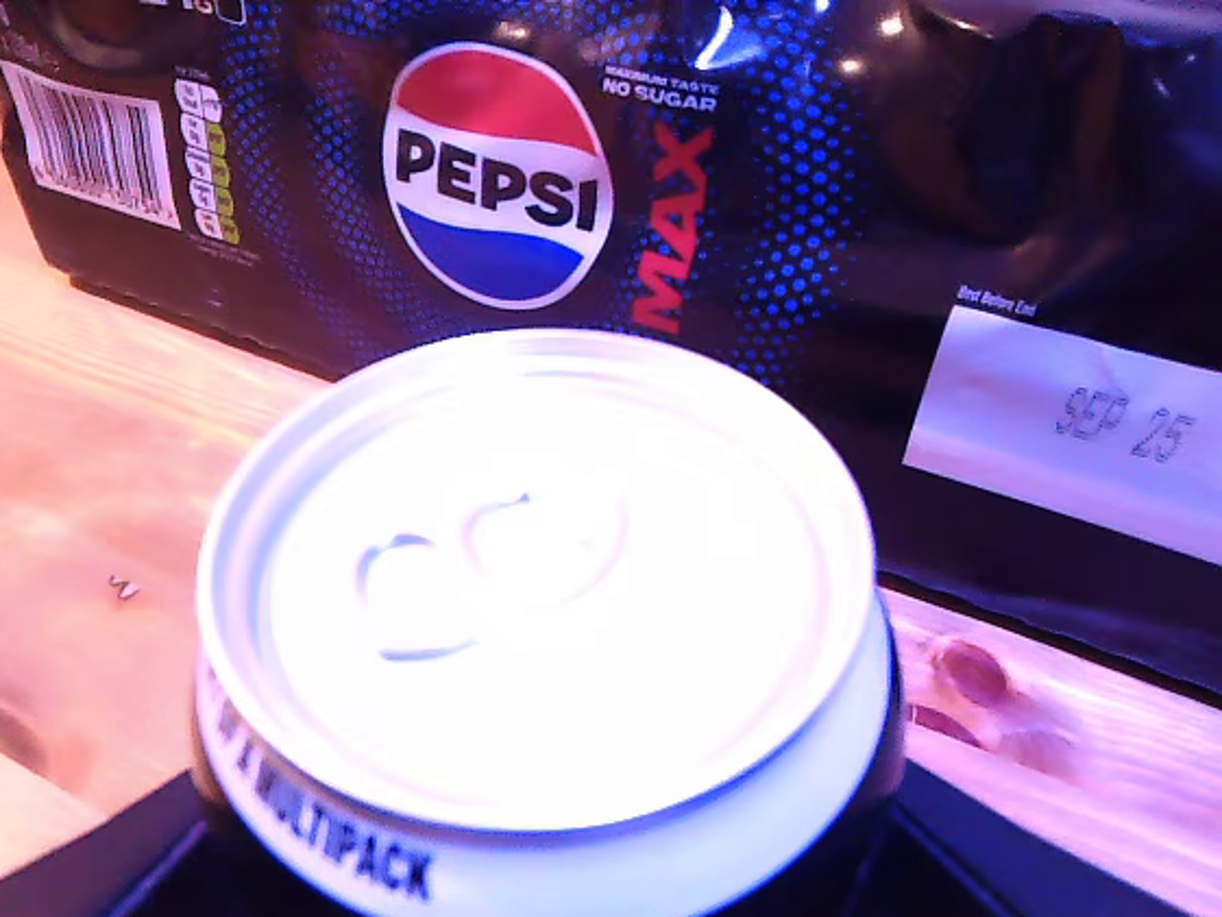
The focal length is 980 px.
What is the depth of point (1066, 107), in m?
0.156
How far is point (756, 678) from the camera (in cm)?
7.2
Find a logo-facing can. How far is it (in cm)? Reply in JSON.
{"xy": [547, 685], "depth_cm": 7.2}
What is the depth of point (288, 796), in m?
0.072
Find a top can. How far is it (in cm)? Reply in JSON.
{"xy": [541, 578], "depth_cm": 8.0}
